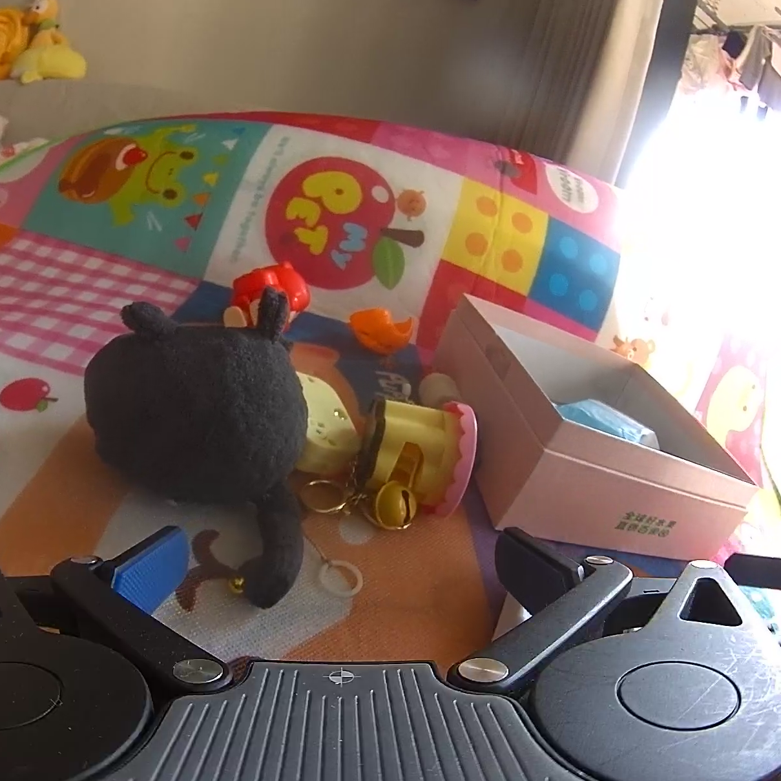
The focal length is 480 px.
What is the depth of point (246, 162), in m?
0.403
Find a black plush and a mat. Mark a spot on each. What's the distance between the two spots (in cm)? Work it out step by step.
Black plush: at (196, 414), depth ≈ 16.0 cm
Mat: at (15, 298), depth ≈ 29.2 cm
Difference in the image plane ≈ 20.9 cm
Depth difference = 29.2 - 16.0 = 13.2 cm
Distance = √(difference in the image plane² + depth difference²) = √(20.9² + 13.2²) = 24.7 cm
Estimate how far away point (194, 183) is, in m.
0.395
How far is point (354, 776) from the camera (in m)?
0.041
